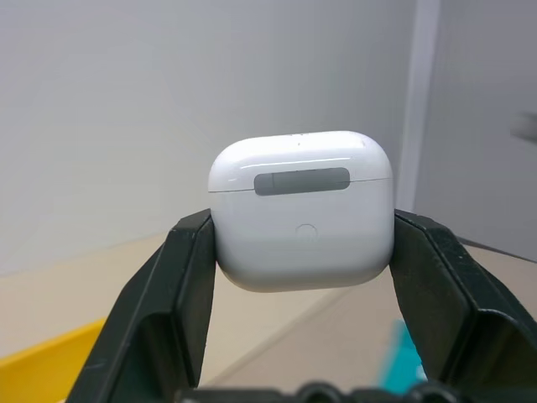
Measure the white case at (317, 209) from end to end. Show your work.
True span ≈ 4.8 cm
Edges: (212, 218), (393, 204)
Span in the image = √((393 - 212)² + (218 - 204)²) = 182 px
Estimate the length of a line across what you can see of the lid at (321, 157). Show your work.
True span ≈ 4.5 cm
Edges: (212, 166), (385, 153)
Span in the image = √((385 - 212)² + (166 - 153)²) = 173 px
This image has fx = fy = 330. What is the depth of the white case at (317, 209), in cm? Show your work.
Distance = focal length × true span / span in the image = 330 × 4.8 / 182 = 8.7 cm
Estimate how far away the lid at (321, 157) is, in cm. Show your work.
Distance = focal length × true span / span in the image = 330 × 4.5 / 173 = 8.6 cm
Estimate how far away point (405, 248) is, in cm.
8.3
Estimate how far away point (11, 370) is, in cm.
24.5
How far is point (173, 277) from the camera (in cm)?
6.5
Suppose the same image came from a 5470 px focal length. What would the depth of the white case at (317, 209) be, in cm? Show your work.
Distance = focal length × true span / span in the image = 5470 × 4.8 / 182 = 144.3 cm
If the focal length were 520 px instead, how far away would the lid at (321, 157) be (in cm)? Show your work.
Distance = focal length × true span / span in the image = 520 × 4.5 / 173 = 13.5 cm
